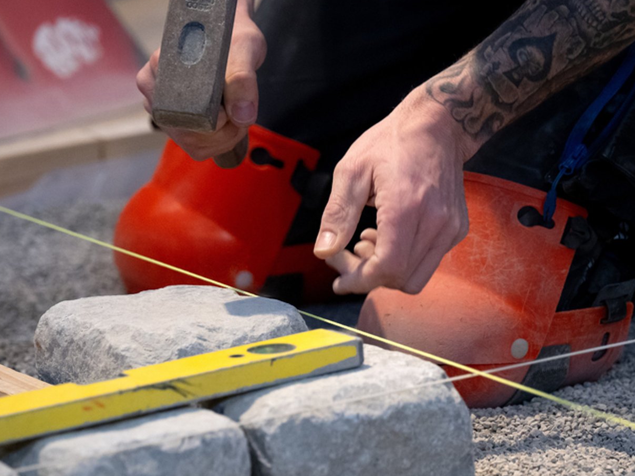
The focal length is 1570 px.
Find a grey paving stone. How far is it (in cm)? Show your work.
Location: (151, 329)
Edge pixels: (35, 345), (295, 310)
Apparent size = √((295 - 35)² + (345 - 310)²) = 262 px
Actual size ≈ 19.0 cm
Distance from the camera = focal length × actual size / apparent size = 1570 × 19.0 / 262 = 113.9 cm
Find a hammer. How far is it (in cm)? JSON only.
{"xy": [196, 57], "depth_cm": 115.2}
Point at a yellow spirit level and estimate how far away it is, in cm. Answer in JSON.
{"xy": [106, 398], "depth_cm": 98.4}
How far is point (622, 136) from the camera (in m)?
1.267
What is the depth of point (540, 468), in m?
1.125
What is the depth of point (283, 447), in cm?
98.7
